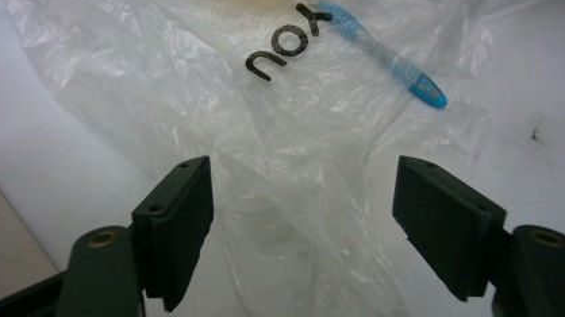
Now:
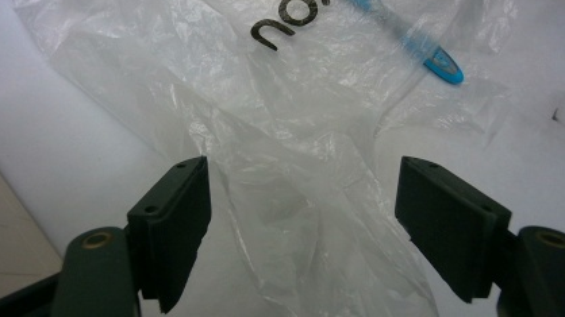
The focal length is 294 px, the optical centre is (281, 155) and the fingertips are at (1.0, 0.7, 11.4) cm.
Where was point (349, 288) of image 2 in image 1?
[346, 308]
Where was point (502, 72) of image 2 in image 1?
[482, 95]
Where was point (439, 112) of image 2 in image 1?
[426, 135]
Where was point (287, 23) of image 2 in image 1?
[279, 54]
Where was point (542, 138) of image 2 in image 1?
[523, 157]
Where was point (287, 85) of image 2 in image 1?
[280, 115]
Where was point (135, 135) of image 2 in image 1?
[139, 167]
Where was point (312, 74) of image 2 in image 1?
[305, 103]
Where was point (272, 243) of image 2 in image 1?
[268, 272]
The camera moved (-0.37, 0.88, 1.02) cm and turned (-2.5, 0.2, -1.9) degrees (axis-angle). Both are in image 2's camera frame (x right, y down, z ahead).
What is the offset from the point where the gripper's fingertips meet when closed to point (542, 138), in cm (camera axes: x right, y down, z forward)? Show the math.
Same point in image 1: (523, 157)
Lens distortion: small
Corrected for the turn = (523, 157) rotated by (2.5, -0.2, 1.9) degrees = (521, 152)
Disparity in x = 521 - 542 = -21 px
Pixels from centre = 521 - 281 = 240 px
Depth = (focal length * move right - pixels from centre * move ahead) / disparity = (294 * (-0.37) - 240 * 1.02) / (-21) = (-108.78 - 244.8) / (-21) = -353.58 / (-21) = 16.8 cm
Right of the camera ~ 15.1 cm
Down from the camera ~ -1.0 cm
Offset = (right, down, depth) - fingertips = (15.1, -1.0, 16.8) - (1.0, 0.7, 11.4) = (14.1, -1.7, 5.4) cm
Would closing now pinch that exact spot? no
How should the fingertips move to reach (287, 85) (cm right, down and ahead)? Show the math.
Same point in image 1: (280, 115)
Lens distortion: small
Corrected for the turn = (280, 115) rotated by (2.5, -0.2, 1.9) degrees = (281, 102)
Disparity in y = 102 - 85 = 17 px
Pixels from centre = 102 - 155 = -53 px
Depth = (focal length * move down - pixels from centre * move ahead) / disparity = (294 * 0.88 - (-53) * 1.02) / 17 = (258.72 - (-54.06)) / 17 = 312.78 / 17 = 18.4 cm
Right of the camera = (x - centre x) * depth / focal length = (287 - 281) * 18.4 / 294 = 0.4 cm
Down from the camera = (y - centre y) * depth / focal length = (85 - 155) * 18.4 / 294 = -4.4 cm
Offset = (right, down, depth) - fingertips = (0.4, -4.4, 18.4) - (1.0, 0.7, 11.4) = (-0.6, -5.1, 7.0) cm
Would closing now pinch that exact spot? no
